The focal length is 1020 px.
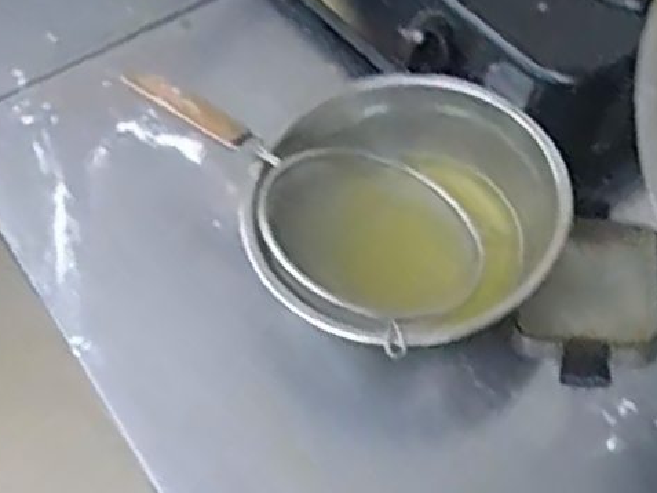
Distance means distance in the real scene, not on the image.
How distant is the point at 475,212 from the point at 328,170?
0.113 m

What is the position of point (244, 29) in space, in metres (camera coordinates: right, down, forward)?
(-0.075, -0.194, 0.917)

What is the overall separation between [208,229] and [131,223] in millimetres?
62

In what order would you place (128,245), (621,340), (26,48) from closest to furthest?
(621,340) < (128,245) < (26,48)

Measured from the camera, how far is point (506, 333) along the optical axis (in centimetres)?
69.9

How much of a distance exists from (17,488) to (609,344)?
1.701 meters

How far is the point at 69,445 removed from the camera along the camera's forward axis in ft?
7.043

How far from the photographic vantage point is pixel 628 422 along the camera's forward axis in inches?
26.65

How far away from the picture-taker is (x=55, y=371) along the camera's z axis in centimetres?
215.4

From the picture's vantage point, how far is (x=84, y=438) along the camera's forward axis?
215.0 cm

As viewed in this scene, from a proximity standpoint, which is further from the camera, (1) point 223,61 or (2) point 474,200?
(1) point 223,61

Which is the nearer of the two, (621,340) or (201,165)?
(621,340)

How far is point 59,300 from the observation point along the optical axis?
753mm

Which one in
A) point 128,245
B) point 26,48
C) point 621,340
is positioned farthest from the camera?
point 26,48

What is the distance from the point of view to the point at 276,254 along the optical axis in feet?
2.218

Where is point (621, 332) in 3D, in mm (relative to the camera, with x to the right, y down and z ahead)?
(203, 60, 698)

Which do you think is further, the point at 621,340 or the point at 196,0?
the point at 196,0

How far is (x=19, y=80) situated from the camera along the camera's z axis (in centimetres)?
89.0

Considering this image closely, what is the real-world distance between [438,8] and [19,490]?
167.3 cm

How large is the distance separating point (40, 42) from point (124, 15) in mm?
75

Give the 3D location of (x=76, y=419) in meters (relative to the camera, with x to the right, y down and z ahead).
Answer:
(-0.513, 0.352, 2.156)

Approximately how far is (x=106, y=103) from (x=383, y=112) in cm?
25.1

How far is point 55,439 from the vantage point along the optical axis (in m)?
2.142
